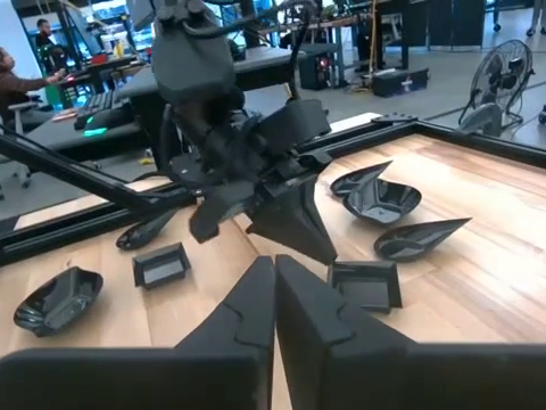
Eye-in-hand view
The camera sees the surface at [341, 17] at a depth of 4.96 meters.
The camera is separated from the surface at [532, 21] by 4.92 meters.
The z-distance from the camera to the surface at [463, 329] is 0.30 meters.
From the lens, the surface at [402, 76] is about 4.46 meters away.
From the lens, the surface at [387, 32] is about 4.74 meters away.
